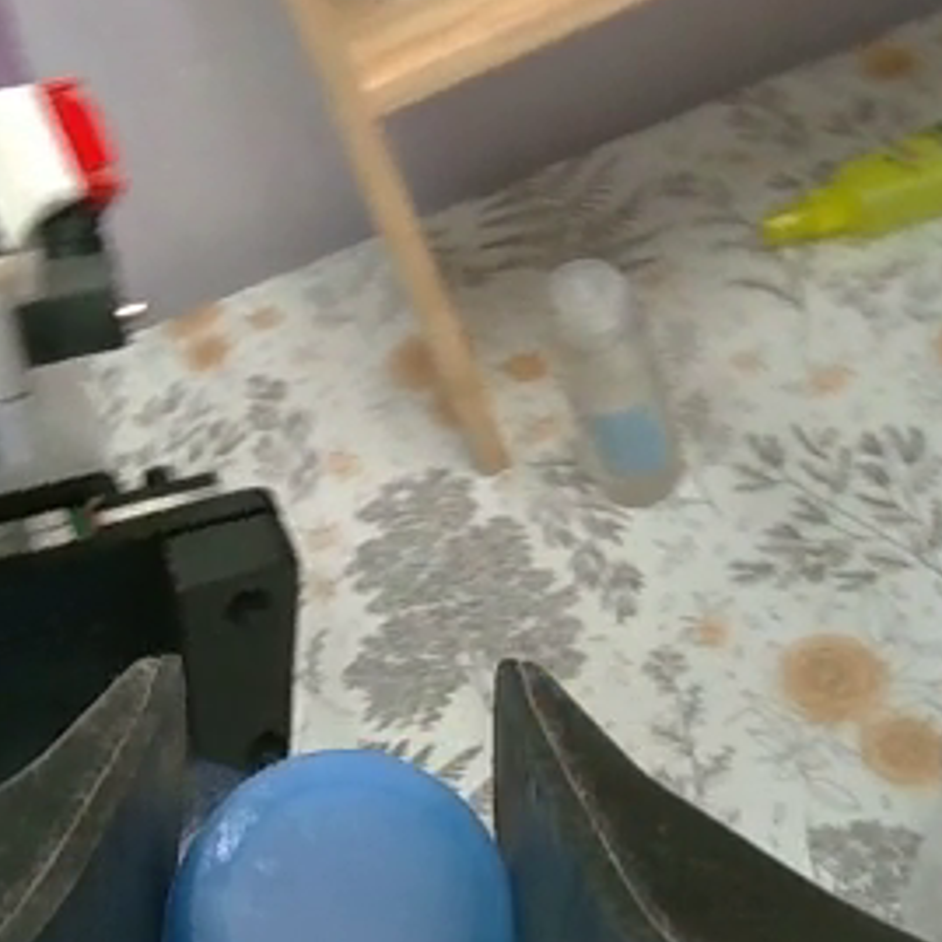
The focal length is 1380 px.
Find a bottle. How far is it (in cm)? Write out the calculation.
Position in the image: (611, 376)
Endpoints: (569, 395), (656, 371)
Span in pixels = √((656 - 569)² + (395 - 371)²) = 90 px
True span ≈ 3.7 cm
Depth = focal length × true span / span in pixels = 1380 × 3.7 / 90 = 56.7 cm
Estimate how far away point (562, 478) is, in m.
0.635
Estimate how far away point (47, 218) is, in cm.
19.5
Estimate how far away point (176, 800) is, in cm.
12.7
